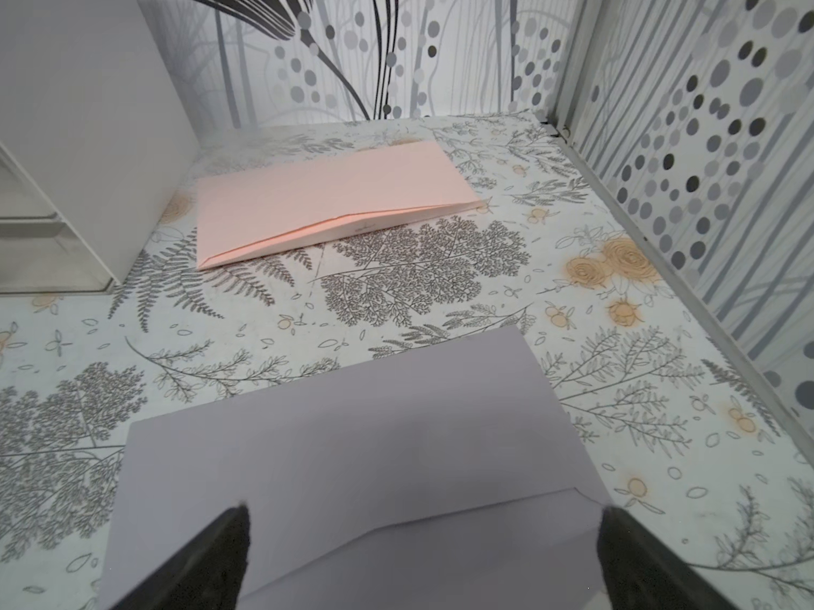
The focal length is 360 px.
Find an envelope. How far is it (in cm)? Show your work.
Pixel: (284, 207)
Edge pixels: (198, 224), (454, 168)
Size in the image = √((454 − 198)² + (224 − 168)²) = 262 px
Real size ≈ 21.7 cm
Distance from the camera = focal length × real size ÷ size in the image = 360 × 21.7 ÷ 262 = 29.8 cm
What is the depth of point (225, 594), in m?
0.085
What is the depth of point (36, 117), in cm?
18.2
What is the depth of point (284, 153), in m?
0.339
